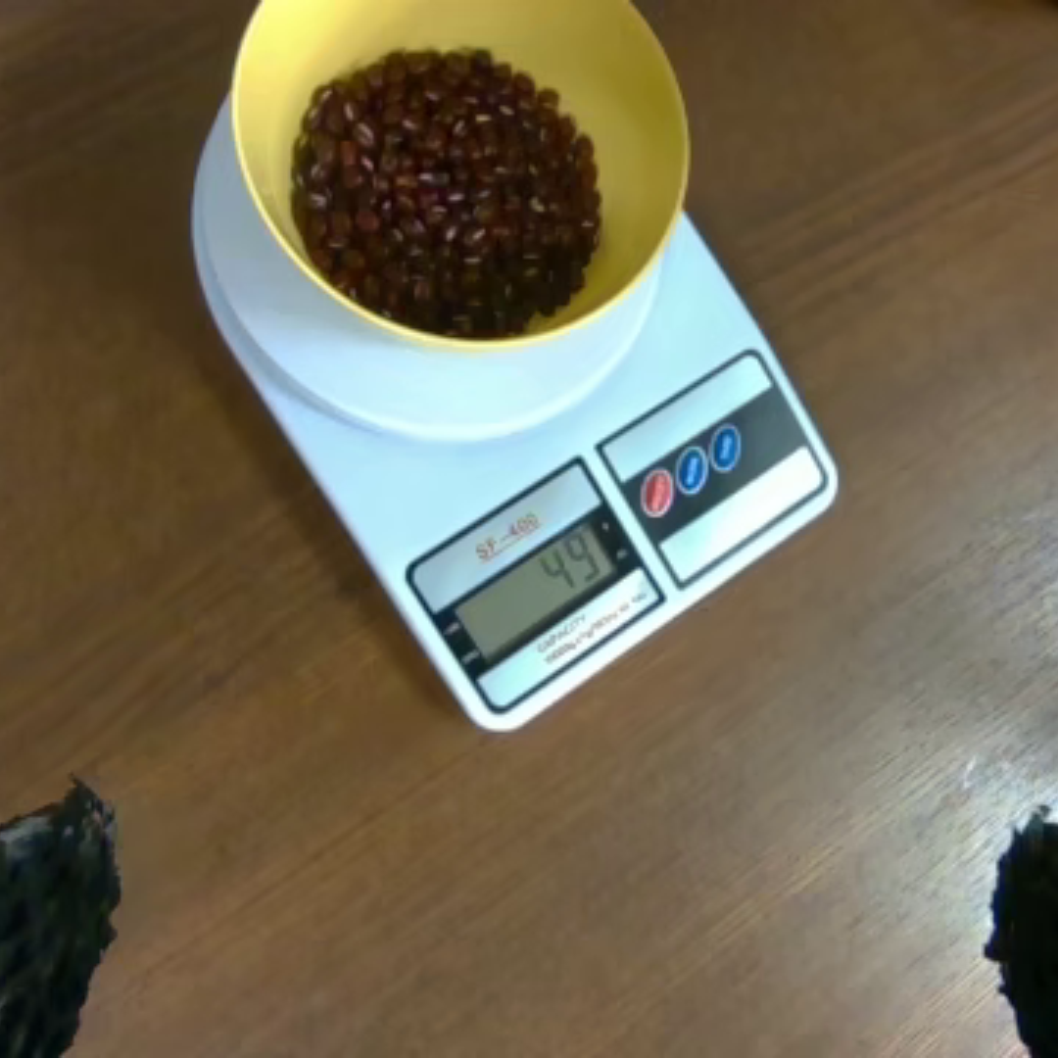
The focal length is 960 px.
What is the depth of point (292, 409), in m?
0.291
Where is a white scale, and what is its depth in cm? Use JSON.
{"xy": [559, 480], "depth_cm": 30.8}
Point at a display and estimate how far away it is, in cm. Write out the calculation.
Pixel: (565, 568)
Edge pixels: (469, 634), (601, 546)
Size in pixels = √((601 - 469)² + (634 - 546)²) = 159 px
Actual size ≈ 5.1 cm
Distance = focal length × actual size / size in pixels = 960 × 5.1 / 159 = 30.8 cm
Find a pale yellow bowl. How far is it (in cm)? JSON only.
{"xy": [618, 104], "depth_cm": 28.2}
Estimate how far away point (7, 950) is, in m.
0.078
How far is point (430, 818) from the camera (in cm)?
30.9
